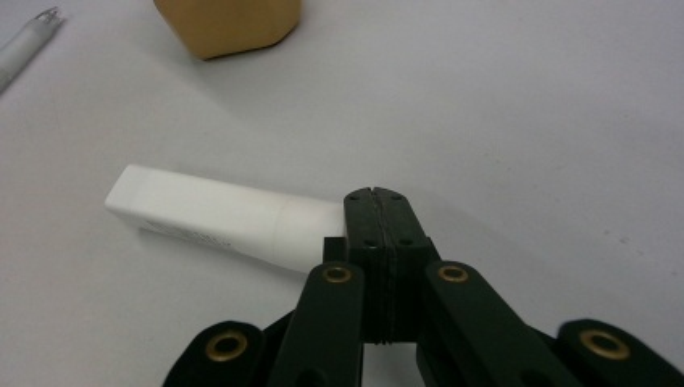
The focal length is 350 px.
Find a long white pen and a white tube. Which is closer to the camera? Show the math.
Long white pen: at (21, 47), depth ≈ 19.8 cm
White tube: at (271, 224), depth ≈ 9.6 cm
Depths: 9.6 < 19.8
Answer: white tube
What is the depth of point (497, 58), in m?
0.156
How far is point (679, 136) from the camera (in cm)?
12.7
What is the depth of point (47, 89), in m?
0.188
